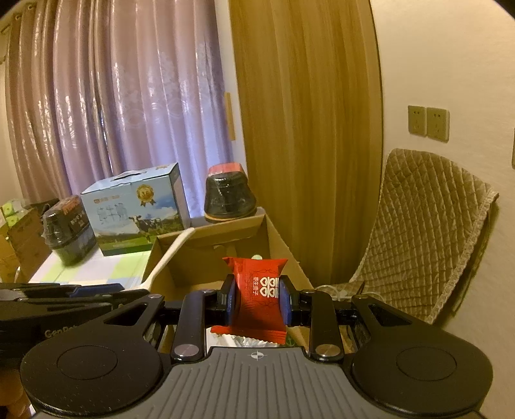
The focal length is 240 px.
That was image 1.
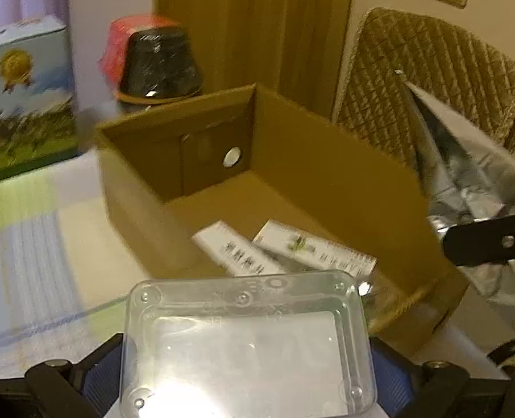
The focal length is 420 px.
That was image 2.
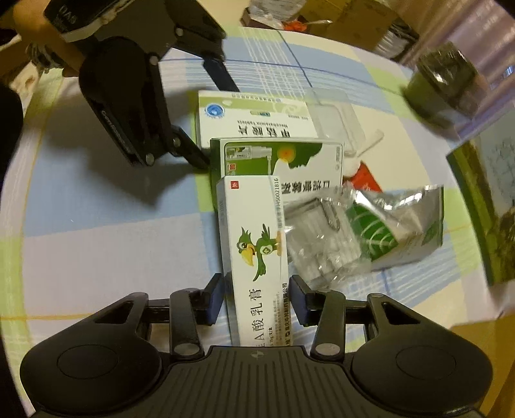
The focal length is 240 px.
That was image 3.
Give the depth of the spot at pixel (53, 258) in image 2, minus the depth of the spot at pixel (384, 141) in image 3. 13.8cm
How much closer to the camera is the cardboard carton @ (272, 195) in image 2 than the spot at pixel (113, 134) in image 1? 73.6cm
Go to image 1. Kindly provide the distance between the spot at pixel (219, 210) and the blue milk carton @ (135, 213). 22.8cm
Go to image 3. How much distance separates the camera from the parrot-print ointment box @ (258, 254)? 13.1cm
